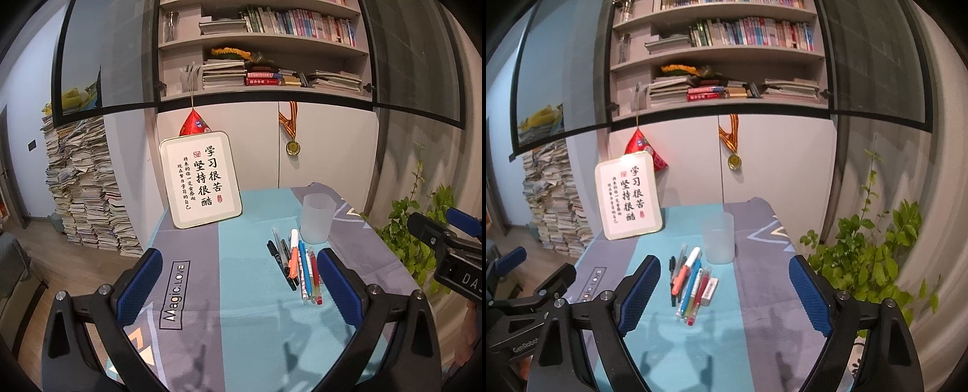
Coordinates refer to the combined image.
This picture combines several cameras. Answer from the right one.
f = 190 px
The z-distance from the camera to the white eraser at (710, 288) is 324 millimetres.
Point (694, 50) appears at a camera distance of 574 millimetres.
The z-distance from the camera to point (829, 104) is 645 millimetres.
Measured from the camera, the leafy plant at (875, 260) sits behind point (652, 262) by 343 millimetres.
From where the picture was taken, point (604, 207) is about 466 millimetres away.
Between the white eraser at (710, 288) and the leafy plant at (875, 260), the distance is 531 millimetres.
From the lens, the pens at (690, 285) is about 324 millimetres away.
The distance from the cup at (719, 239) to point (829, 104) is 759 millimetres.
